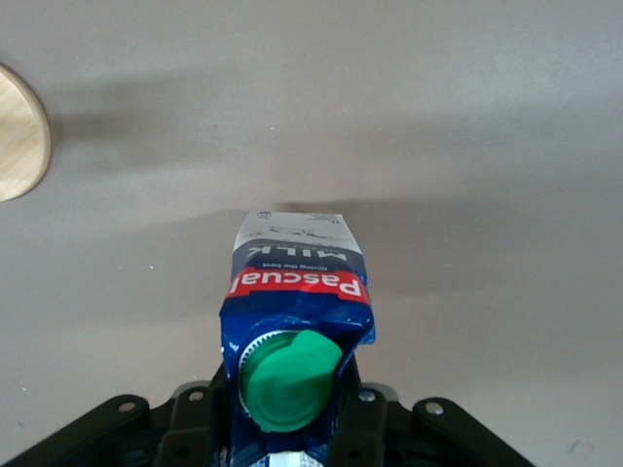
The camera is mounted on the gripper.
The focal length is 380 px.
Tell me how far into the scene the point at x=34, y=357 sits, measured from the camera. (in millimeters) Answer: Close to 391 millimetres.
camera to the milk near x=294, y=332 distance pls
(in millimeters) Answer: Around 127 millimetres.
